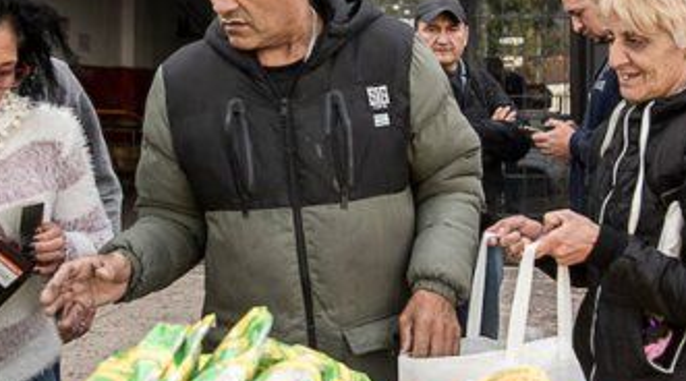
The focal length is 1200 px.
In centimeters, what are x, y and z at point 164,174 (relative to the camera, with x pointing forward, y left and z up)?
(309, 46, 4)

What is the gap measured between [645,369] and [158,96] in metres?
1.39

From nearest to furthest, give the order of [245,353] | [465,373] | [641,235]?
1. [245,353]
2. [465,373]
3. [641,235]

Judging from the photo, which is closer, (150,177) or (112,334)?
(150,177)

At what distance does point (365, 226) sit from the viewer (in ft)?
9.64

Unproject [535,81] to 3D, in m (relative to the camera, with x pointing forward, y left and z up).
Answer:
(10.15, -1.63, 0.92)

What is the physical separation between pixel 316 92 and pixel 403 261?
19.0 inches

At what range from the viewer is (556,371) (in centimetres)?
256

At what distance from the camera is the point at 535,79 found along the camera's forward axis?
33.3ft

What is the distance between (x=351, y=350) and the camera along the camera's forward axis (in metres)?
2.94

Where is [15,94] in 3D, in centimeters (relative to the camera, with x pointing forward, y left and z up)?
(321, 88, 26)

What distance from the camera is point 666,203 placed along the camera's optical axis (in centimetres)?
287

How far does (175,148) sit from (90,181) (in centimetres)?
42

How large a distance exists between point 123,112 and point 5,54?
36.3 ft

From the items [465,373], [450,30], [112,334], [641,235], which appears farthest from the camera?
[112,334]

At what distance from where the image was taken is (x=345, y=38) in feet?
9.82

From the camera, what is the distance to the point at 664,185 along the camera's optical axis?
2854 mm

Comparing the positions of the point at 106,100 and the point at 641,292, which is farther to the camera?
the point at 106,100

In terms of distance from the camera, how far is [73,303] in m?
2.74

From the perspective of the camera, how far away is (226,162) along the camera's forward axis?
9.62ft

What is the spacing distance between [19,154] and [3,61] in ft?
0.90

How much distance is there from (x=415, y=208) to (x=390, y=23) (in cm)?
49

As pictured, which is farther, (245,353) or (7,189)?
(7,189)
